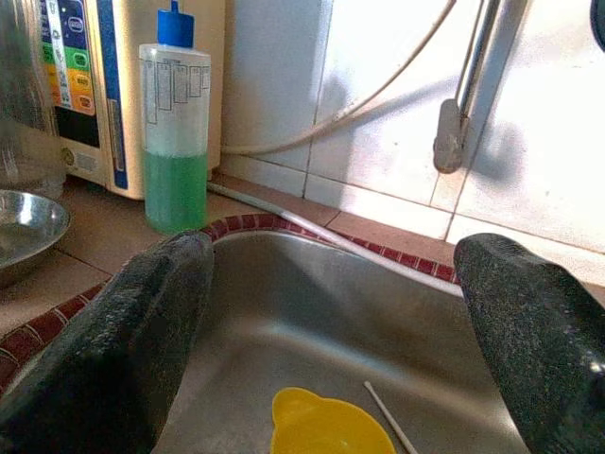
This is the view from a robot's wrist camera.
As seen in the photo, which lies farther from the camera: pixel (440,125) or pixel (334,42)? pixel (334,42)
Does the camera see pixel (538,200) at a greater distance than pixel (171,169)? yes
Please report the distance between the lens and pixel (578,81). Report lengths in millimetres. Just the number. 352
